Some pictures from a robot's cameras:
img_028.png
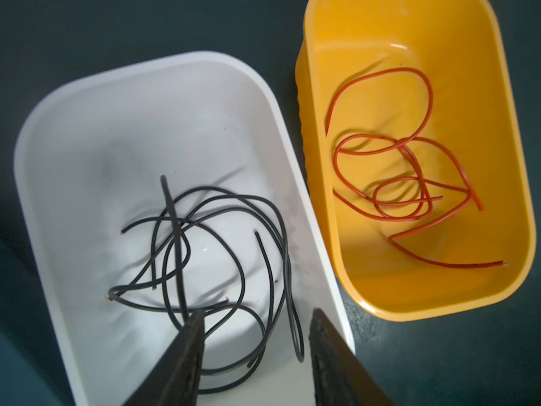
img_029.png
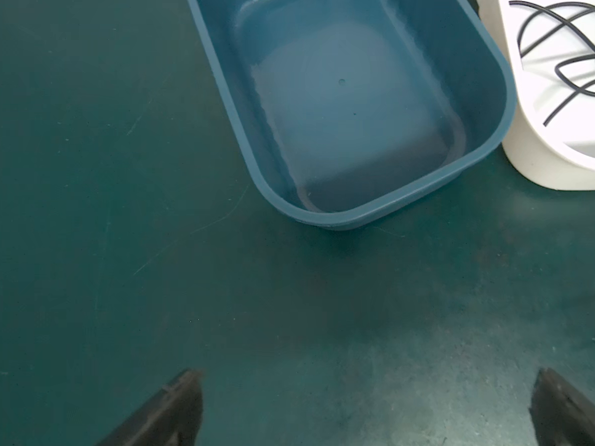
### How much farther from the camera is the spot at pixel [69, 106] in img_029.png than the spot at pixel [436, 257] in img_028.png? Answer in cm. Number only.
9.3

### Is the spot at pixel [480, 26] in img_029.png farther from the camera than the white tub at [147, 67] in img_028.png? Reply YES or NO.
YES

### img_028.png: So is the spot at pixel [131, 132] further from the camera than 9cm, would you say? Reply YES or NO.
YES

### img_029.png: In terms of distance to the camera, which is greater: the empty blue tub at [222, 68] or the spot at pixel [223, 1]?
spot at pixel [223, 1]

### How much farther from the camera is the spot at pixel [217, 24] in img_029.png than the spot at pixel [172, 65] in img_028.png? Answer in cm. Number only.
12.7

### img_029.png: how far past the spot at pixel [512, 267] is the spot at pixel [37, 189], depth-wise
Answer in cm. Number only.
10.1

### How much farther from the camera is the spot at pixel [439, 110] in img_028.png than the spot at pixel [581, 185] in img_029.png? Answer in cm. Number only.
4.5

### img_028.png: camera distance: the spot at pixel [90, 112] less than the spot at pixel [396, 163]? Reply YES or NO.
YES

